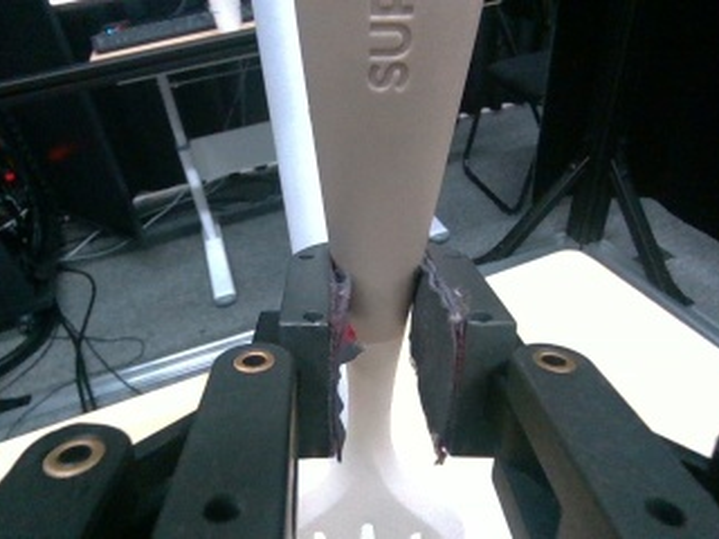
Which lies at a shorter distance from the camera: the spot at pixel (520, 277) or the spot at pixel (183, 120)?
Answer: The spot at pixel (520, 277).
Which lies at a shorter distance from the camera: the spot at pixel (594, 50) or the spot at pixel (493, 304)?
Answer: The spot at pixel (493, 304).
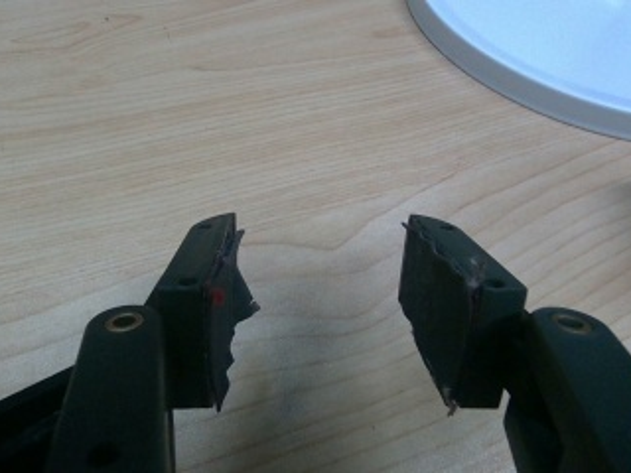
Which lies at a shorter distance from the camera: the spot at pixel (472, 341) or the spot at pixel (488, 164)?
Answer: The spot at pixel (472, 341).
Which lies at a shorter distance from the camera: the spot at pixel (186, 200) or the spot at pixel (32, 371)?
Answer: The spot at pixel (32, 371).
